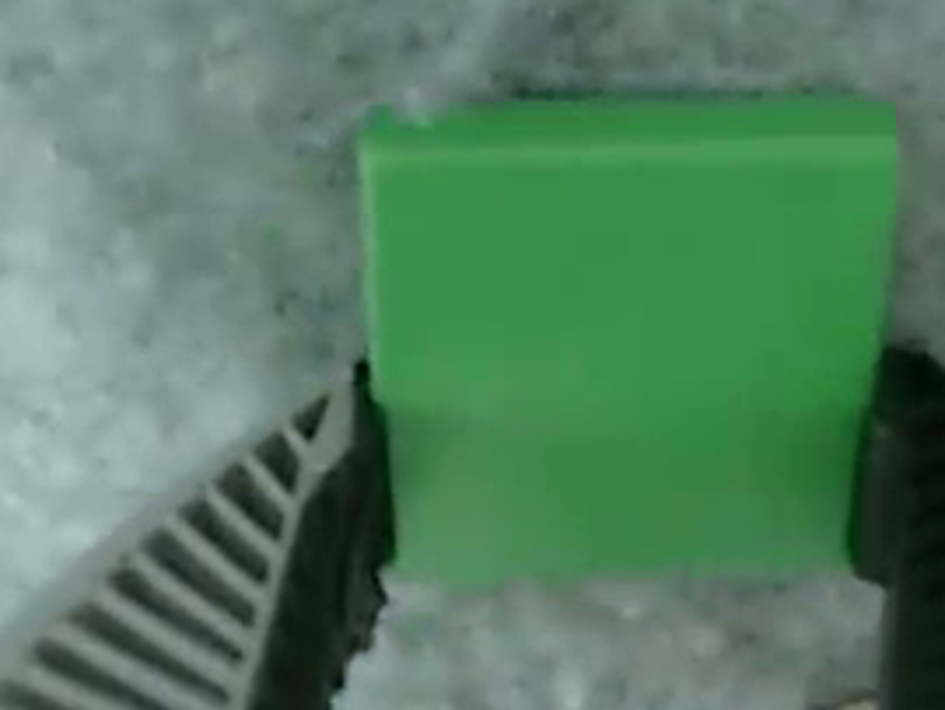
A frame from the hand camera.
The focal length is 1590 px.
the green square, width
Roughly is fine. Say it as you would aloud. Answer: Three centimetres.
